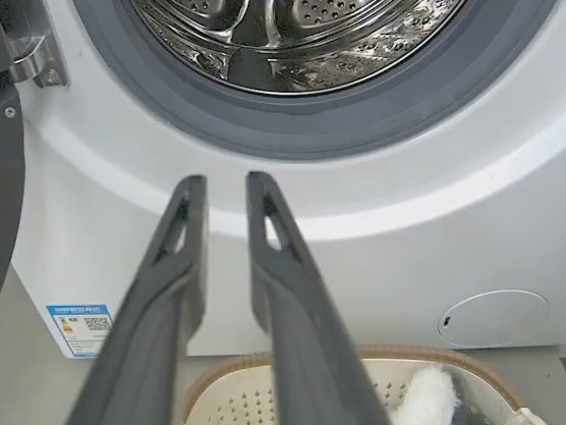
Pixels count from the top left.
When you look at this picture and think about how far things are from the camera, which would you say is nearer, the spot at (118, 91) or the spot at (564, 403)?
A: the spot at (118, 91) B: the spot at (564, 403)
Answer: A: the spot at (118, 91)
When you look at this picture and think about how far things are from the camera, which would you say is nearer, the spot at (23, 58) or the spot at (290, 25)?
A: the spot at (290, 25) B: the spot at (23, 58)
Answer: B: the spot at (23, 58)
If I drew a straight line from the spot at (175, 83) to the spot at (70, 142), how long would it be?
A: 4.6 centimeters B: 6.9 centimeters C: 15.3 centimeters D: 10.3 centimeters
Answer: D: 10.3 centimeters
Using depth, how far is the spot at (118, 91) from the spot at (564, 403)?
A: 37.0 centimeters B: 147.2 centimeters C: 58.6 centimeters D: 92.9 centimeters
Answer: C: 58.6 centimeters
